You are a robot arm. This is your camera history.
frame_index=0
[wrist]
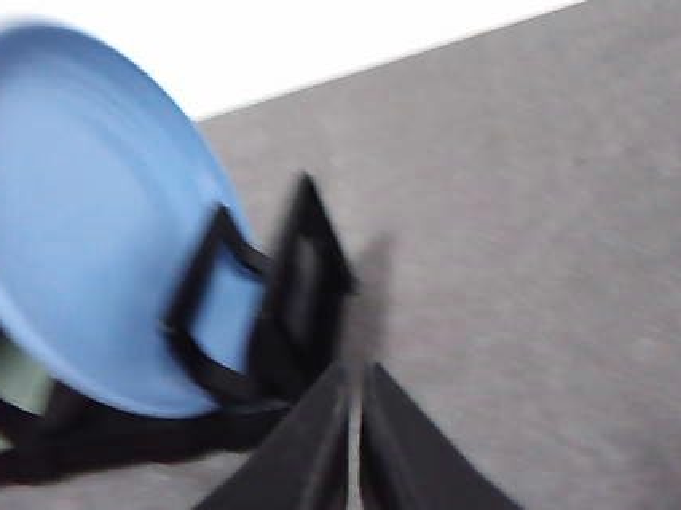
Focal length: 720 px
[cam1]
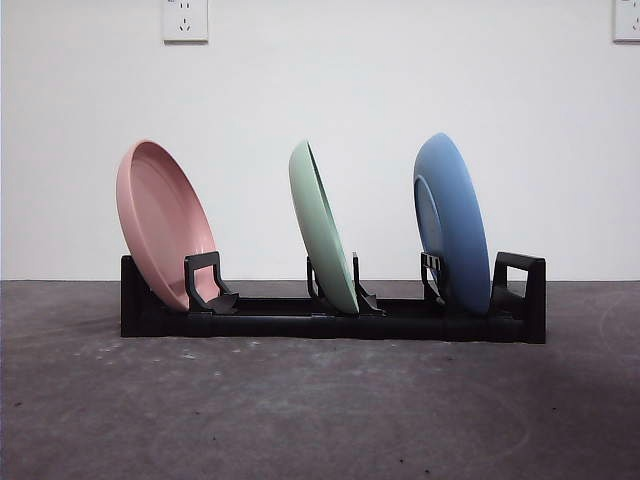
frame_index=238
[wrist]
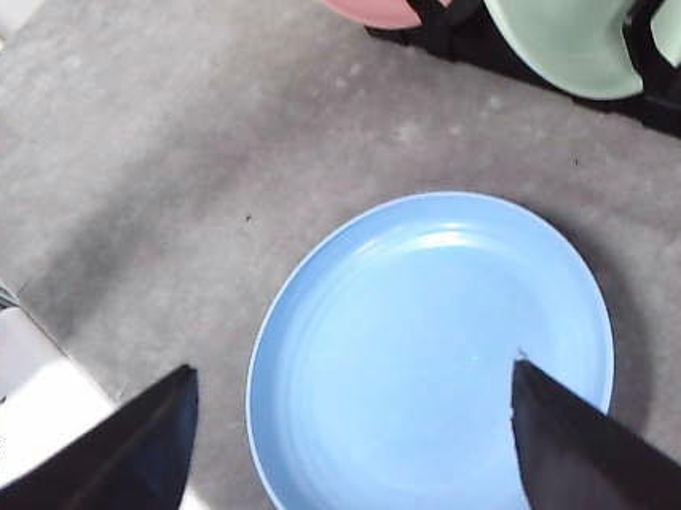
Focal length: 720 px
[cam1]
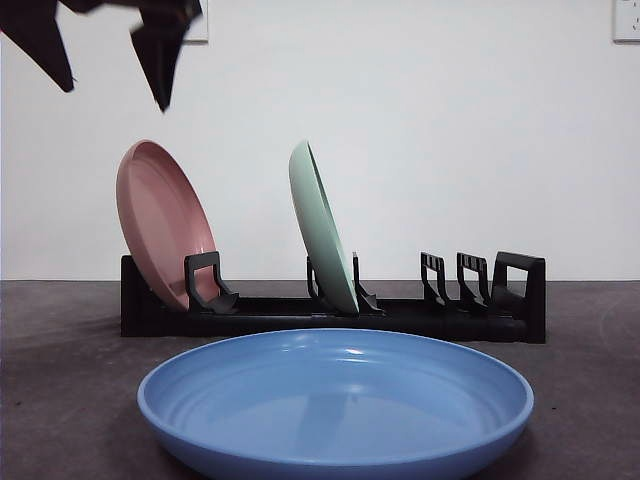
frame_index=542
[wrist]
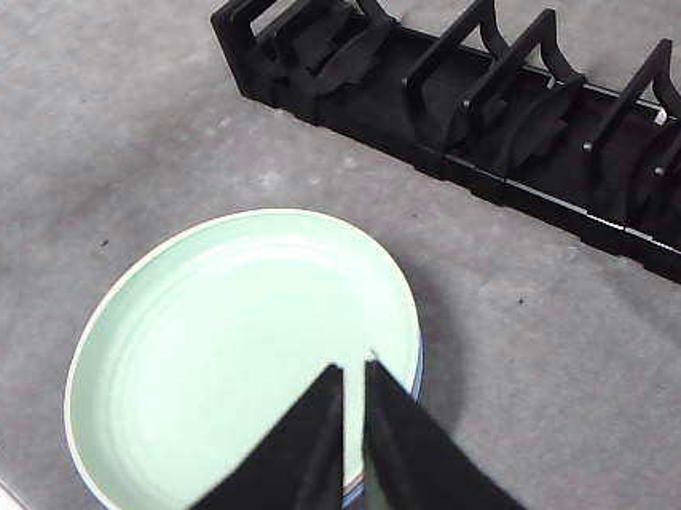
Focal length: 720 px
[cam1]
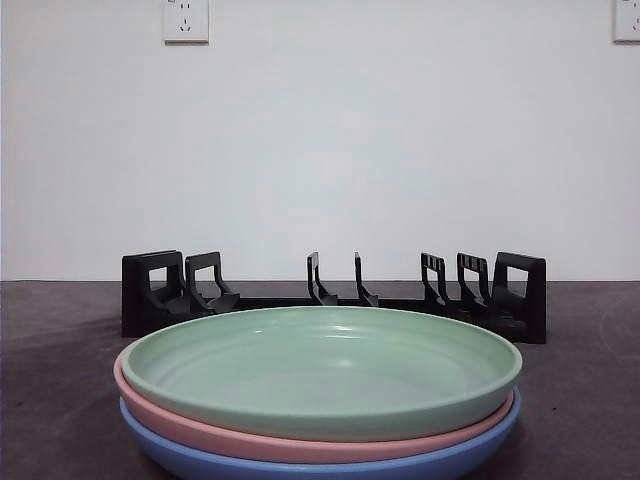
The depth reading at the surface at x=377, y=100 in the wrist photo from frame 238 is 51 centimeters.
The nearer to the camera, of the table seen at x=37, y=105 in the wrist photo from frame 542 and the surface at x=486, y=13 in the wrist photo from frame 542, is the surface at x=486, y=13 in the wrist photo from frame 542.
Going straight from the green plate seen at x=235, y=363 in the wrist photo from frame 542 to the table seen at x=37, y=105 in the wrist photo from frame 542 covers 37 centimeters.
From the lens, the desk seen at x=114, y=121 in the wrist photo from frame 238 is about 65 centimeters away.
